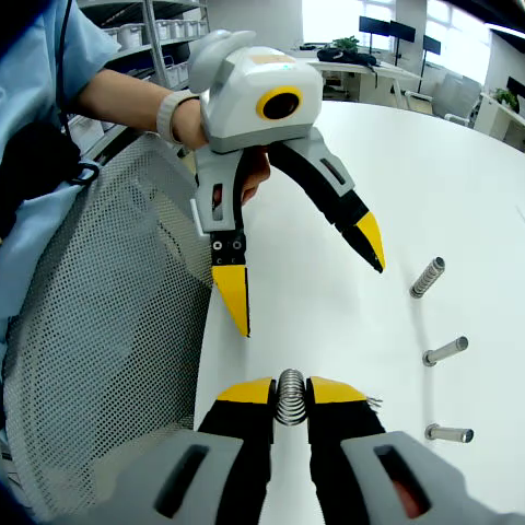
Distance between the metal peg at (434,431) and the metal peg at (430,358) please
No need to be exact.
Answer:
7 centimetres
